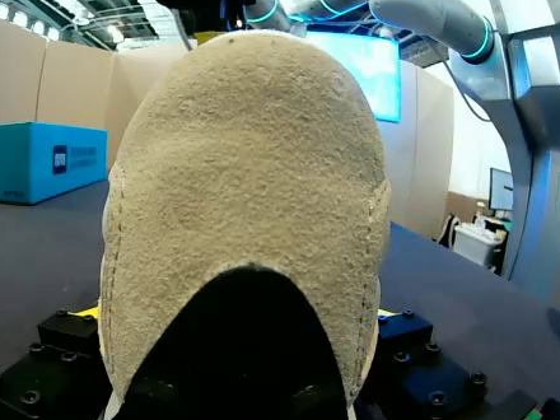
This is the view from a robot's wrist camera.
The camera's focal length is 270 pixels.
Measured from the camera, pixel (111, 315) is 0.06 m away.
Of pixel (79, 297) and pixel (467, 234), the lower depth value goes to pixel (79, 297).
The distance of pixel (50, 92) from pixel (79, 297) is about 2.59 m.
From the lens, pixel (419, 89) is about 2.24 m away.
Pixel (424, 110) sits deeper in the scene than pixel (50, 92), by 0.76 m.
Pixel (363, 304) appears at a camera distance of 0.07 m.
